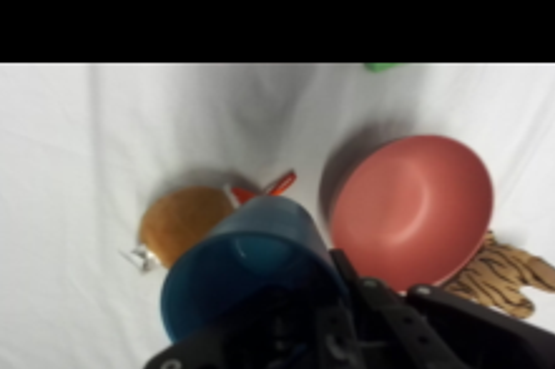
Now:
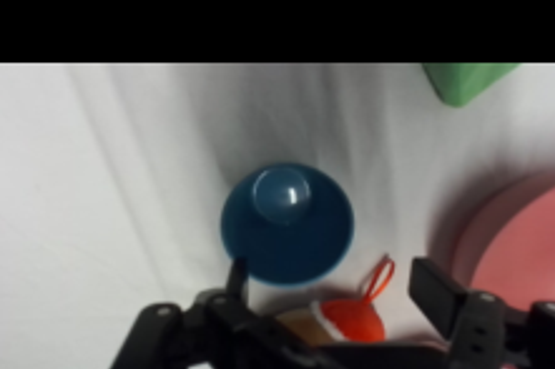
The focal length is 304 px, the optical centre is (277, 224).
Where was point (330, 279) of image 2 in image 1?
[244, 173]
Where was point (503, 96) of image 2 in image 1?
[403, 79]
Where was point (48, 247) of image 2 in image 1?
out of view
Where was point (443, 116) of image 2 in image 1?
[362, 76]
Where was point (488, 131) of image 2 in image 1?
[387, 101]
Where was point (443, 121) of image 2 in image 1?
[361, 80]
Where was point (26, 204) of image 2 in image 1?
out of view
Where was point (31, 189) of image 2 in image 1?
out of view
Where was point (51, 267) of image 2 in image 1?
out of view
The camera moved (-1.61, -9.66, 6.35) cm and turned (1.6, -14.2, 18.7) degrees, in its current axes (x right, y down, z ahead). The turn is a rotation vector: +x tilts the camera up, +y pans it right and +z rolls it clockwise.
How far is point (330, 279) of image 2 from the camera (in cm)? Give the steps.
Match in image 1: (244, 173)
Lens distortion: small
Corrected for the turn = (244, 173) rotated by (-1.6, 14.2, -18.7) degrees = (305, 183)
Parallax in y = 183 - 279 = -96 px
Pixels from centre = 183 - 224 = -41 px
Depth = (focal length * move down - pixels from centre * move ahead) / parallax = (304 * (-9.66) - (-41) * 6.35) / (-96) = (-2936.64 - (-260.35)) / (-96) = -2676.29 / (-96) = 27.9 cm
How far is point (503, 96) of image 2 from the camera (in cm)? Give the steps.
Match in image 1: (403, 79)
Lens distortion: small
Corrected for the turn = (403, 79) rotated by (-1.6, 14.2, -18.7) degrees = (437, 23)
Parallax in y = 23 - 96 = -73 px
Pixels from centre = 23 - 224 = -201 px
Depth = (focal length * move down - pixels from centre * move ahead) / parallax = (304 * (-9.66) - (-201) * 6.35) / (-73) = (-2936.64 - (-1276.35)) / (-73) = -1660.29 / (-73) = 22.7 cm
